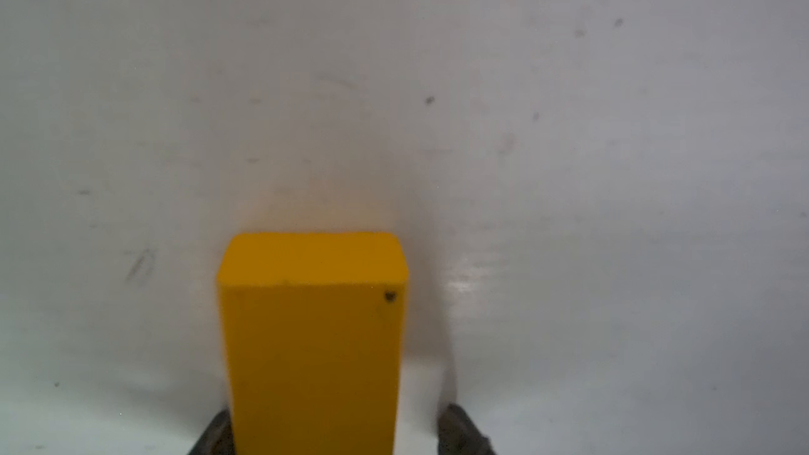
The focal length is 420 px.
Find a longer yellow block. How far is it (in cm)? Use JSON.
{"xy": [309, 290], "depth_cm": 6.4}
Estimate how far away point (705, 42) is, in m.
0.06
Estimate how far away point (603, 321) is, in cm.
8.5
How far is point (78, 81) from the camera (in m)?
0.06
